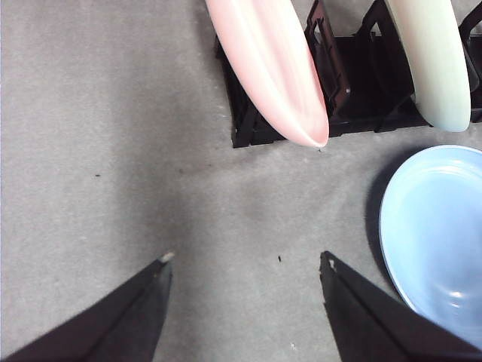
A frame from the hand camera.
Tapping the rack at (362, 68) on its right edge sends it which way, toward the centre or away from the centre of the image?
toward the centre
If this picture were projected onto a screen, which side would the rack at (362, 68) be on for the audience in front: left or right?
right
